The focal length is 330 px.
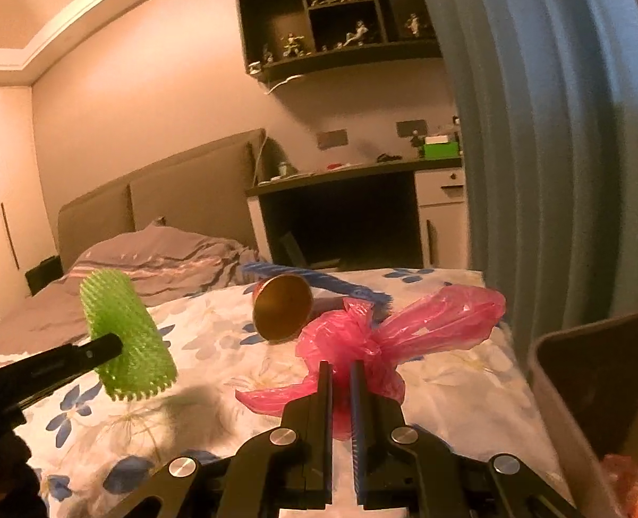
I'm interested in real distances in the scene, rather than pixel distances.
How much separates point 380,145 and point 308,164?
42.4 centimetres

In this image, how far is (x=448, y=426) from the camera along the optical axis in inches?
7.93

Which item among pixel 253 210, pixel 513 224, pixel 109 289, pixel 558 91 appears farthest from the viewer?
pixel 253 210

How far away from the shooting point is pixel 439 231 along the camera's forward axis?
132.7 cm

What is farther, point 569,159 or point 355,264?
point 355,264

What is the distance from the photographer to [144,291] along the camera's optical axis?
1215 mm

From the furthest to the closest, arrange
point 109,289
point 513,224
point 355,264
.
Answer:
point 355,264, point 513,224, point 109,289

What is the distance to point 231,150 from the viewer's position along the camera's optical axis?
1.699 m

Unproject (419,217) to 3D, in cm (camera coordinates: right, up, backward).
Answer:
(41.9, 17.9, -133.7)

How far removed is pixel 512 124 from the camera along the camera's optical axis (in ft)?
2.290

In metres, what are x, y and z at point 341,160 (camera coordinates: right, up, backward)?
(0.126, 0.577, -1.851)

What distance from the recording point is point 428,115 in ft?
5.556

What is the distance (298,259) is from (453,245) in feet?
2.573

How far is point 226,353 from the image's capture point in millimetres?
345

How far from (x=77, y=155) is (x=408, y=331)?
2843mm

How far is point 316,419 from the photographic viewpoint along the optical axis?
0.087 metres

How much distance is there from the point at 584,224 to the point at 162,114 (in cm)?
224.1

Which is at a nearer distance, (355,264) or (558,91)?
(558,91)

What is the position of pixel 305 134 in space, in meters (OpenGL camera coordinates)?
(-0.087, 0.730, -1.823)

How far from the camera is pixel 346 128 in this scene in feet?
5.867

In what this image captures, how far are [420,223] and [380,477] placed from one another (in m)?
1.355

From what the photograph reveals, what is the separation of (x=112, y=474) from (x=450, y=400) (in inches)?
11.15
